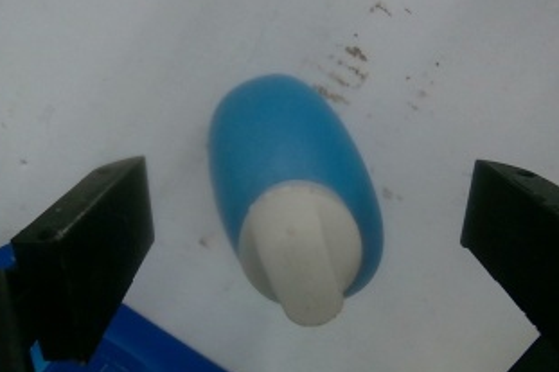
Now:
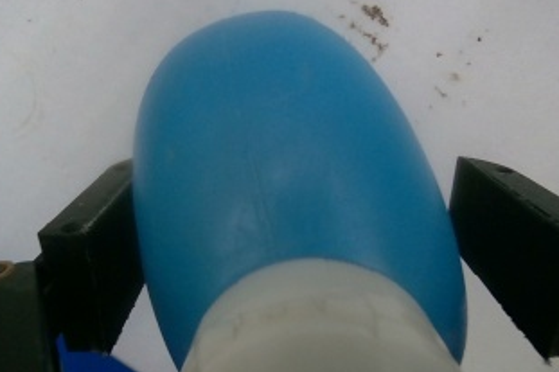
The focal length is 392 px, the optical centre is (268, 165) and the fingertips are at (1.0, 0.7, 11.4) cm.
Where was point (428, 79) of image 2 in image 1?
[402, 97]
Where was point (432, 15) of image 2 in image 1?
[399, 49]
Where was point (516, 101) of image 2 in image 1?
[473, 108]
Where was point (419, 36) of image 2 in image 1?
[391, 66]
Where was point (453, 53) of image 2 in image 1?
[419, 75]
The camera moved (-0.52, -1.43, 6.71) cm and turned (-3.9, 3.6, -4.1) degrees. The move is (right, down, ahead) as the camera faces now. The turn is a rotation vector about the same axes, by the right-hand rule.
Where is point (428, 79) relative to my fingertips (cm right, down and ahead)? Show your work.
Match in image 1: (402, 97)
Lens distortion: small
Without the rotation = (402, 97) rotated by (3.9, -3.6, 4.1) degrees = (382, 80)
Shift in x = 382 - 428 = -46 px
Pixels from centre = 382 - 268 = 114 px
Depth = (focal length * move right - pixels from centre * move ahead) / shift = (392 * (-0.52) - 114 * 6.71) / (-46) = (-203.84 - 764.94) / (-46) = -968.78 / (-46) = 21.1 cm
Right of the camera = (x - centre x) * depth / focal length = (428 - 268) * 21.1 / 392 = 8.6 cm
Down from the camera = (y - centre y) * depth / focal length = (79 - 165) * 21.1 / 392 = -4.6 cm
Offset = (right, down, depth) - fingertips = (8.6, -4.6, 21.1) - (1.0, 0.7, 11.4) = (7.6, -5.3, 9.7) cm
Is that point where the fingertips would close? no
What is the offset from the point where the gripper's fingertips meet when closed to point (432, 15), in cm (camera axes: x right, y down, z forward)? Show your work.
Match in image 1: (399, 49)
Lens distortion: small
Without the rotation = (399, 49) rotated by (3.9, -3.6, 4.1) degrees = (384, 31)
Shift in x = 384 - 432 = -48 px
Pixels from centre = 384 - 268 = 116 px
Depth = (focal length * move right - pixels from centre * move ahead) / shift = (392 * (-0.52) - 116 * 6.71) / (-48) = (-203.84 - 778.36) / (-48) = -982.2 / (-48) = 20.5 cm
Right of the camera = (x - centre x) * depth / focal length = (432 - 268) * 20.5 / 392 = 8.6 cm
Down from the camera = (y - centre y) * depth / focal length = (15 - 165) * 20.5 / 392 = -7.8 cm
Offset = (right, down, depth) - fingertips = (8.6, -7.8, 20.5) - (1.0, 0.7, 11.4) = (7.6, -8.5, 9.1) cm
Is that point where the fingertips would close? no
